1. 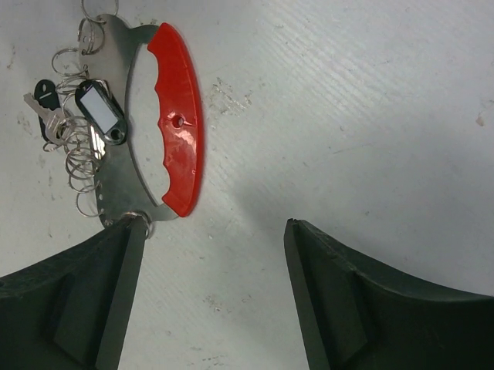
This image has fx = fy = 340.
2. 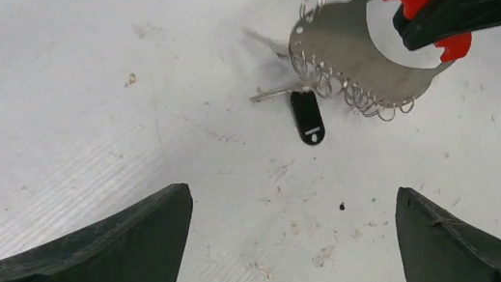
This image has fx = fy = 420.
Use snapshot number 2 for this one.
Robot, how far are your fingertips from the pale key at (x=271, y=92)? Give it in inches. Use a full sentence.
The distance separating the pale key at (x=271, y=92) from the fingertips is 7.6in.

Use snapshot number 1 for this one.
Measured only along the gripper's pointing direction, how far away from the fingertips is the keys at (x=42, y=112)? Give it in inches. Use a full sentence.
Projected onto the approach axis, the distance from the fingertips to the keys at (x=42, y=112) comes to 4.9in.

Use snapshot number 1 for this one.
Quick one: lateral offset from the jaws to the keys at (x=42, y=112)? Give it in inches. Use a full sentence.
Relative to the jaws, the side-to-side position of the keys at (x=42, y=112) is 5.2in to the left.

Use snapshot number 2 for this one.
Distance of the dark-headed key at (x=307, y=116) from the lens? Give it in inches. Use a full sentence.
The depth of the dark-headed key at (x=307, y=116) is 13.2in.

